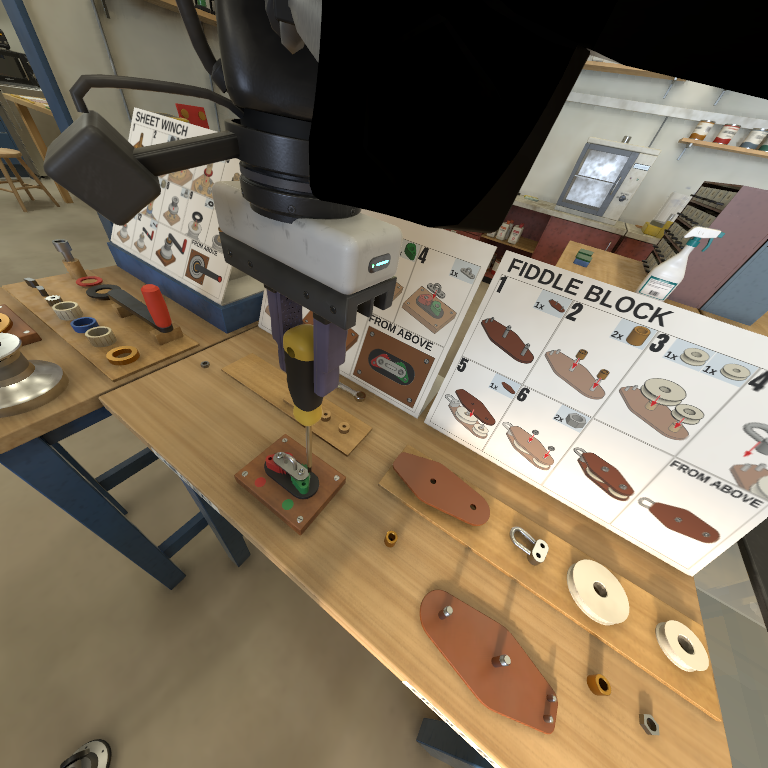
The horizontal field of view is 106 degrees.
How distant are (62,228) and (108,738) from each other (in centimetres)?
384.9

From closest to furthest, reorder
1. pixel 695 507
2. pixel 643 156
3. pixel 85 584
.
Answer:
pixel 695 507
pixel 85 584
pixel 643 156

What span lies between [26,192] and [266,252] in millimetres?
5014

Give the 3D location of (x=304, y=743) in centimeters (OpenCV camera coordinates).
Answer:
(-20.7, 93.5, 74.8)

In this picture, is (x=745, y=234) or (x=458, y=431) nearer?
(x=458, y=431)

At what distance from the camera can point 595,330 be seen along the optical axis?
380 mm

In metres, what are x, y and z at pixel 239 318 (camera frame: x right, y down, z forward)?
(-0.318, -0.144, 0.632)

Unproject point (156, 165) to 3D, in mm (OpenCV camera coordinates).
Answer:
(-89, -85, 112)

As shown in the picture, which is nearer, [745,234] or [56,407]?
[56,407]

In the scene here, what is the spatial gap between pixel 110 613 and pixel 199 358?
92.9 cm

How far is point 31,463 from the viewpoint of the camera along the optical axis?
455mm

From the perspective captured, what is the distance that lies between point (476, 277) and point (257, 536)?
459mm

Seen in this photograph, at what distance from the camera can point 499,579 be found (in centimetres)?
35.7

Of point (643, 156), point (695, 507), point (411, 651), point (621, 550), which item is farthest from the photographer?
point (643, 156)

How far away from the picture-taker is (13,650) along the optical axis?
78.4 cm

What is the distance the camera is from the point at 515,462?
0.466 metres

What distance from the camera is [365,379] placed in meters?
0.559

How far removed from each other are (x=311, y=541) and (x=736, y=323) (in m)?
1.729

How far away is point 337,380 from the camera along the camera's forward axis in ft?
0.781

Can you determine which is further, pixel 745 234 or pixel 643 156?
pixel 643 156

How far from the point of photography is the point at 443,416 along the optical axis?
1.652 feet

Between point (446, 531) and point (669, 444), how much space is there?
31.0cm

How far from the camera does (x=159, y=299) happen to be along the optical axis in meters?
0.510
